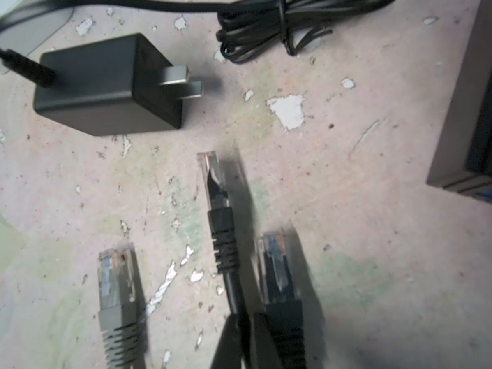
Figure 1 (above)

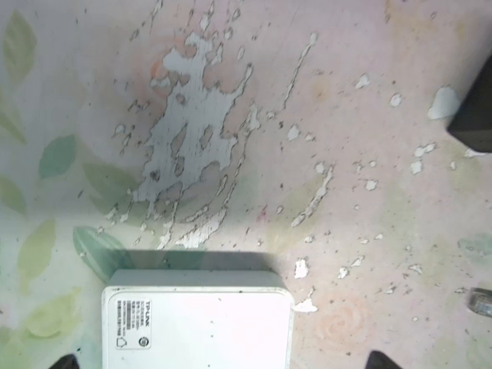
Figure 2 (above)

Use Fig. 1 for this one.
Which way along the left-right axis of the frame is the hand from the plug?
Right.
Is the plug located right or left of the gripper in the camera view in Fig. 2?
Right.
